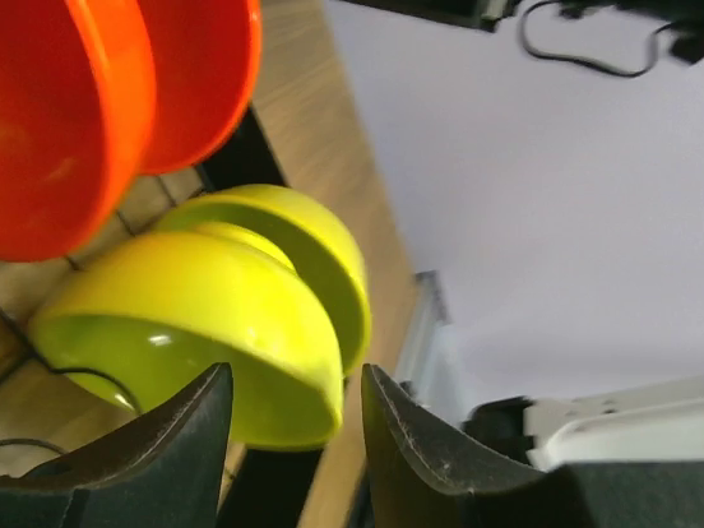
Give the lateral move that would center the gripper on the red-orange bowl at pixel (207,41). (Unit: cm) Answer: Roughly 3.4 cm left for the red-orange bowl at pixel (207,41).
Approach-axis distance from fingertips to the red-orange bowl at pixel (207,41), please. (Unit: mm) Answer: 113 mm from the fingertips.
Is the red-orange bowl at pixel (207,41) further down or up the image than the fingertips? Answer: In the image, the red-orange bowl at pixel (207,41) appears further up.
